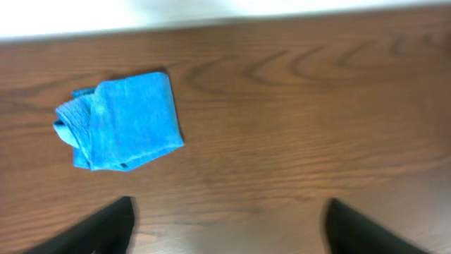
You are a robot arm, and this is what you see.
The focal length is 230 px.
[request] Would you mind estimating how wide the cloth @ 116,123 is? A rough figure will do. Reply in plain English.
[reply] The width of the cloth @ 116,123 is 18 cm.
